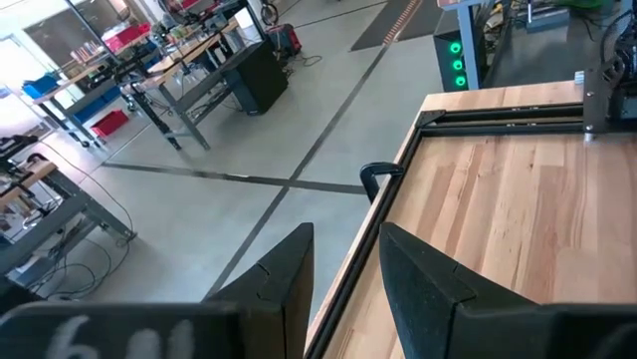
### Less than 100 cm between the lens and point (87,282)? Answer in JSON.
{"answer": false}

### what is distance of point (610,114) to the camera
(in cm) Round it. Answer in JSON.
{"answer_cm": 56}

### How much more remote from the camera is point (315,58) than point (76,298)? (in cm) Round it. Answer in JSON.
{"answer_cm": 193}

